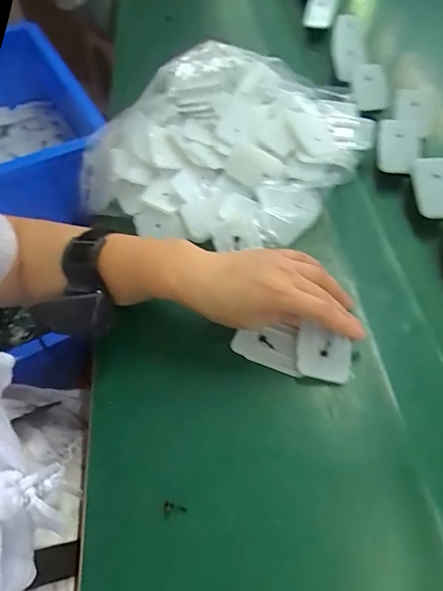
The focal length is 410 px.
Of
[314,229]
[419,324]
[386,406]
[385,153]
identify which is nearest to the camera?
[386,406]

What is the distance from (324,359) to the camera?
341mm

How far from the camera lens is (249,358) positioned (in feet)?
1.16

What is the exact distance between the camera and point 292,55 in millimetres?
619

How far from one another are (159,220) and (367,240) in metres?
0.23

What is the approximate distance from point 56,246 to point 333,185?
0.27m

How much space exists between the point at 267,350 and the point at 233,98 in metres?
0.31

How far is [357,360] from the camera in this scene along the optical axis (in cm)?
35.5

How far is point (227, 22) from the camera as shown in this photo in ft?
3.06

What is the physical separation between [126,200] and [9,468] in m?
0.28

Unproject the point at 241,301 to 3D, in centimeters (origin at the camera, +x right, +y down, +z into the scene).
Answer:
(1.6, 0.5, 31.0)

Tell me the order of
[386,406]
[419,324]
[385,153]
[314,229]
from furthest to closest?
[385,153] → [314,229] → [419,324] → [386,406]

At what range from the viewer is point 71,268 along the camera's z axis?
0.34m

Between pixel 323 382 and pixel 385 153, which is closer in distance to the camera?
pixel 323 382

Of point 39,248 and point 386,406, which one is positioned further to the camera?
point 39,248

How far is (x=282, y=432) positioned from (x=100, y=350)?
0.17 m

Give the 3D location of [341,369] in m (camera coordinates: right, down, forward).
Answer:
(0.099, 0.061, 0.337)

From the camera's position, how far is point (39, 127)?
2.206 ft

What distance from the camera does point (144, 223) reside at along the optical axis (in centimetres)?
42.8

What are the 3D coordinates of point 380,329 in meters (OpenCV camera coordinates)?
(0.148, 0.032, 0.381)

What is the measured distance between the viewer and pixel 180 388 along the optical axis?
1.196 feet

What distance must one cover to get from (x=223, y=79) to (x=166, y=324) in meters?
0.34
